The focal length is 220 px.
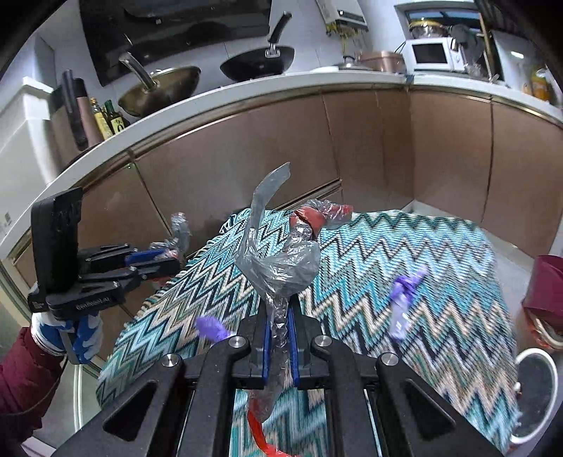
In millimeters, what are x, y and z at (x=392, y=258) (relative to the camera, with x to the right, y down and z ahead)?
(184, 22, 315)

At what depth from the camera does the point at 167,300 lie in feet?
1.20

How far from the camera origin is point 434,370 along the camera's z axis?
0.535ft

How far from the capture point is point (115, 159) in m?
0.36

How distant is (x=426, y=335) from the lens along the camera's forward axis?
20.1cm

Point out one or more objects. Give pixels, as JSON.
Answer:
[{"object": "dark red sleeve", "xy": [17, 379]}]

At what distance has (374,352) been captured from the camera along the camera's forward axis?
0.21 metres

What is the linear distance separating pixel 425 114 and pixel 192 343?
1228mm

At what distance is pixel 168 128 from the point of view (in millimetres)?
398

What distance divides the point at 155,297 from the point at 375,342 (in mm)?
395

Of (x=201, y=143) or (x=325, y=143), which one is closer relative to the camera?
(x=201, y=143)

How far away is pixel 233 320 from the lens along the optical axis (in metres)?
0.31

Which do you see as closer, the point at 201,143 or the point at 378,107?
the point at 201,143

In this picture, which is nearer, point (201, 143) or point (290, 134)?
point (201, 143)

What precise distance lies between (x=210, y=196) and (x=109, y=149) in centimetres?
29.2

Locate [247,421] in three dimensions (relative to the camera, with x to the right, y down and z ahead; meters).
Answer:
(-0.035, 0.198, 0.181)

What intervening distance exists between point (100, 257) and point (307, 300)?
277 mm

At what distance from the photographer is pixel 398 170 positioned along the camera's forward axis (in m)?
0.90
